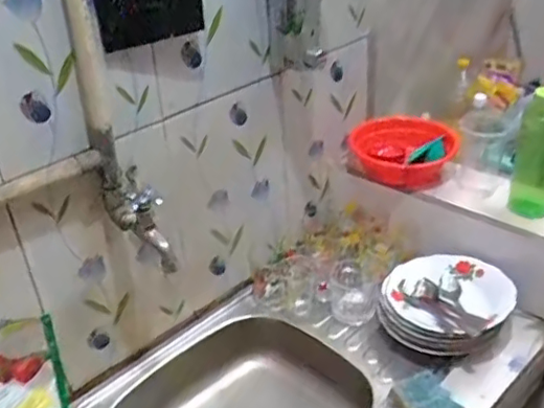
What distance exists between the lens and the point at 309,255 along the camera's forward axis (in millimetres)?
1153

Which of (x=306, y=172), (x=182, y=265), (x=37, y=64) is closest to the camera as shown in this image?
(x=37, y=64)

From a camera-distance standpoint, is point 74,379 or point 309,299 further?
point 309,299

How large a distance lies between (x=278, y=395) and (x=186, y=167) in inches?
17.29

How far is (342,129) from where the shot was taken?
4.000 ft

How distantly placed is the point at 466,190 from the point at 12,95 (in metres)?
0.769

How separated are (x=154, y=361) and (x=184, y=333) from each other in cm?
7.0

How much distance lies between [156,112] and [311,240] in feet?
1.340

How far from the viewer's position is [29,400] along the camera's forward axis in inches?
34.25

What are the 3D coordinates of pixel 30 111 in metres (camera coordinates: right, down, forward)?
(-0.295, -0.113, 0.770)

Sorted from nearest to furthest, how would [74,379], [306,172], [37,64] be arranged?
1. [37,64]
2. [74,379]
3. [306,172]

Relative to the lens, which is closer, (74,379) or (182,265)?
(74,379)

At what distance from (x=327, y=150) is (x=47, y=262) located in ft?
1.890

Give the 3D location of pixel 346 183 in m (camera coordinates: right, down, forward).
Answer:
(0.146, -0.040, 1.222)

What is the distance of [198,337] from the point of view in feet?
3.611

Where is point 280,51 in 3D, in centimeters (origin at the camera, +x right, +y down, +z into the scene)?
(1.4, -23.7, 97.6)

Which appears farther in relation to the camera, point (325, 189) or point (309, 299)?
point (325, 189)

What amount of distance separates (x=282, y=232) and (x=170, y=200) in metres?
0.267

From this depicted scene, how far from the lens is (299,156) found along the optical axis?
1163mm

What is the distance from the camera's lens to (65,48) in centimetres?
76.5

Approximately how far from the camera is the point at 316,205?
127.0cm

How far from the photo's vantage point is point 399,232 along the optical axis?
3.975 ft

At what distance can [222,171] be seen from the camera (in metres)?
1.043
